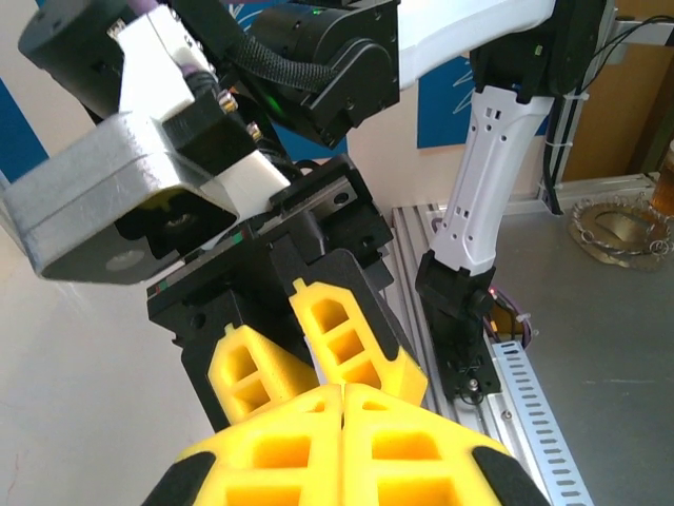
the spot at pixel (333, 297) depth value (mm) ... 133
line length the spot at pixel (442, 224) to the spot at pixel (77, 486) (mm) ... 525
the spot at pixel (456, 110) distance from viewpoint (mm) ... 697
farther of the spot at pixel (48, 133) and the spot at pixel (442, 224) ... spot at pixel (48, 133)
